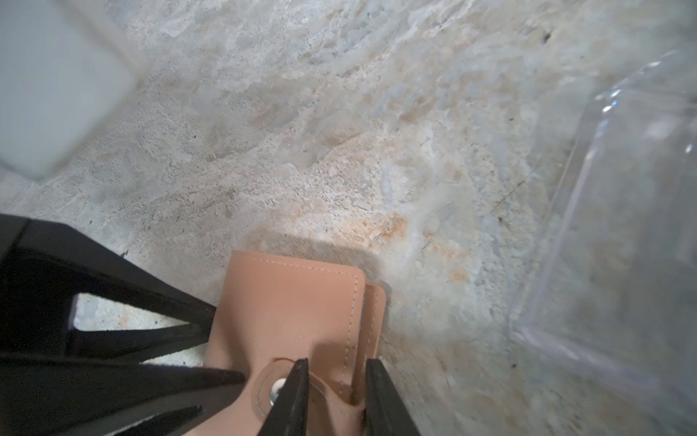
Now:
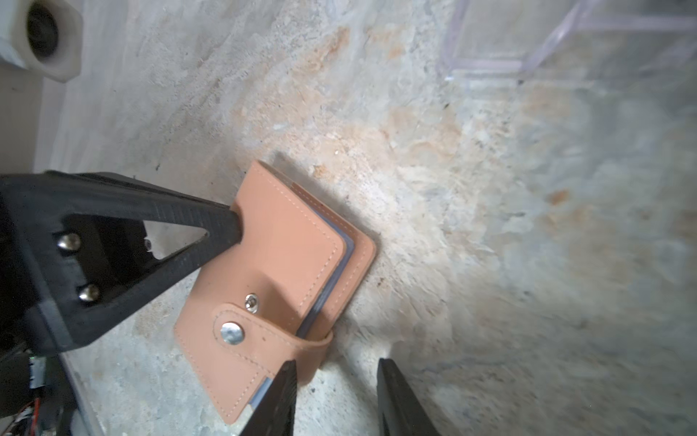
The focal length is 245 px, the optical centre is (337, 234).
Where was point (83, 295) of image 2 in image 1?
moved
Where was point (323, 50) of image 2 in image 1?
[374, 229]
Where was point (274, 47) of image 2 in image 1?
[314, 192]
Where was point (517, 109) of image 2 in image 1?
[589, 409]
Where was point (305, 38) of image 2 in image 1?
[352, 203]
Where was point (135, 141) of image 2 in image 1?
[95, 205]
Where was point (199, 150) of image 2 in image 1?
[190, 264]
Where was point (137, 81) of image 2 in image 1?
[116, 132]
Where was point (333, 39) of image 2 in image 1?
[387, 222]
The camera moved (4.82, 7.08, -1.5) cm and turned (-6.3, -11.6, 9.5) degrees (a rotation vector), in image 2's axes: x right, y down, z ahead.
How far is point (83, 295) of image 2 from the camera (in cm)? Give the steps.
In image 1: it moved, so can't triangulate
Estimated depth ~ 9.8 cm
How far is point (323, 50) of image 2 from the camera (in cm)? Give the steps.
In image 1: (374, 229)
Lens distortion: small, but non-square pixels can throw off triangulation
Estimated depth ~ 13.0 cm
